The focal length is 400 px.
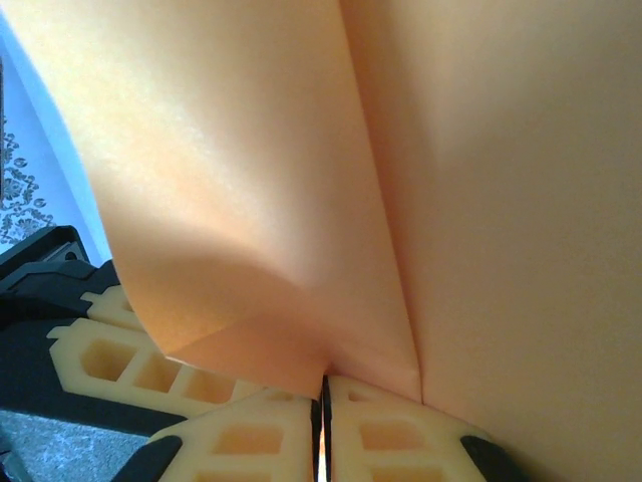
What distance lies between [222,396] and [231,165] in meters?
0.057

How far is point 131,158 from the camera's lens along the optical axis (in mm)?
64

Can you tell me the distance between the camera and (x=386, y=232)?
66mm

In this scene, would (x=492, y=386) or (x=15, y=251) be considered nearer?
(x=492, y=386)

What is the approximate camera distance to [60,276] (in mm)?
106

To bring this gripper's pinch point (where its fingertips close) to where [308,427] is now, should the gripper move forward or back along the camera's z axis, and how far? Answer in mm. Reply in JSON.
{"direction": "back", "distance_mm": 26}

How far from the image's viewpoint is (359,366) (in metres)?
0.079

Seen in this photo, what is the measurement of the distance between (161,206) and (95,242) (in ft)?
1.976

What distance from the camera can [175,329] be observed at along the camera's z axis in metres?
0.077

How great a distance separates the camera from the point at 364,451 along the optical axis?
0.060 metres

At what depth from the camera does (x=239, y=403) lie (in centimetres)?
7.5

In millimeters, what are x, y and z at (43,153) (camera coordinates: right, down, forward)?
(-394, -131, 554)

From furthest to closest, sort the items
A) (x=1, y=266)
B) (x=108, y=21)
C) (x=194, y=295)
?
(x=1, y=266), (x=194, y=295), (x=108, y=21)

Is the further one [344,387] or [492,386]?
[344,387]

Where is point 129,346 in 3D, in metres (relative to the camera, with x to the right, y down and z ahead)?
(-0.045, 0.024, 0.091)

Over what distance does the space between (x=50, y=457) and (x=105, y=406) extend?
0.048 feet

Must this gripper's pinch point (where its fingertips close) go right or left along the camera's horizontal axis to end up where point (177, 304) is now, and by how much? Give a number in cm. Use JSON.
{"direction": "left", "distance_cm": 2.8}

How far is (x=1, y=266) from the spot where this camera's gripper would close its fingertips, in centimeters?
10.0

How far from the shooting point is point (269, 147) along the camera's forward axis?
62 mm

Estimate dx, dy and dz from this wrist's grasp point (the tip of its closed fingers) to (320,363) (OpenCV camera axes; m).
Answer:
(-0.001, -0.011, -0.011)

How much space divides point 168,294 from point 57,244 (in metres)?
0.088

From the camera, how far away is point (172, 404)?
0.081m

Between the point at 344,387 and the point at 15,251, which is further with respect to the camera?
the point at 15,251

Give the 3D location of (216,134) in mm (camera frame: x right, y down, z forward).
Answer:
(-16, -17, 62)

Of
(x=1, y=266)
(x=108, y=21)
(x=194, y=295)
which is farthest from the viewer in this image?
(x=1, y=266)
